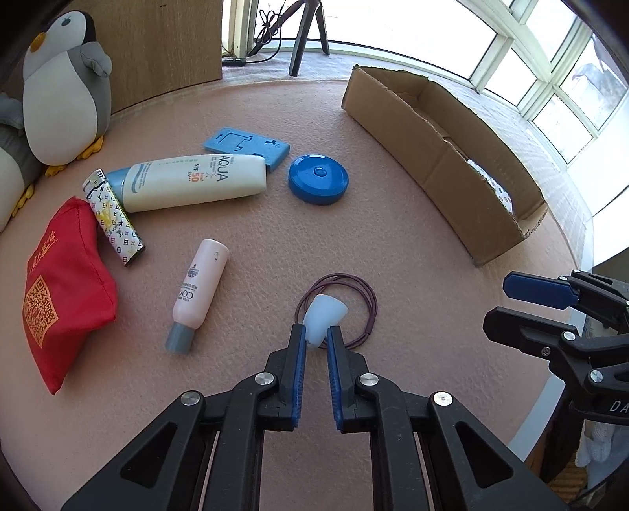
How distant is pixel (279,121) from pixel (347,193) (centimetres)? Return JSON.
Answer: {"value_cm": 12.0}
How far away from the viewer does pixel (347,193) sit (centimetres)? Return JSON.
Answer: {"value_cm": 19.8}
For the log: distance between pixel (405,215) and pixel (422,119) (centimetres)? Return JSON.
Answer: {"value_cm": 9.4}
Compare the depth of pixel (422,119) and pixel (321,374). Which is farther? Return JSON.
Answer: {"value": "pixel (422,119)"}
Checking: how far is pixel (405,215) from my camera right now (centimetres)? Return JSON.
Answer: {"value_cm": 20.2}
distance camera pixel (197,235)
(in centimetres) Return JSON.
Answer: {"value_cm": 15.6}
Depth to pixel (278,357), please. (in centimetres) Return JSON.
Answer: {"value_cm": 9.6}
